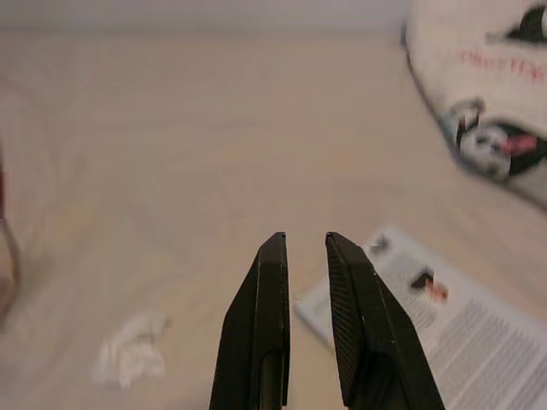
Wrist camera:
Seen from the camera, the point at x=363, y=143 lies at a depth of 53.1 centimetres.
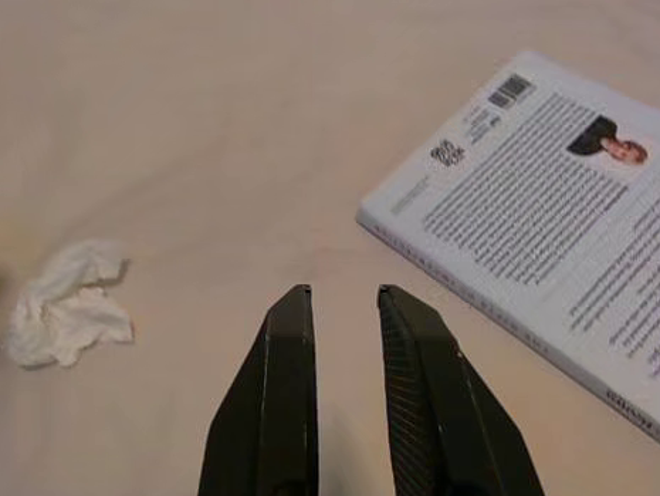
Seen from the camera, the point at x=47, y=248 lies at a depth of 31.4 centimetres.
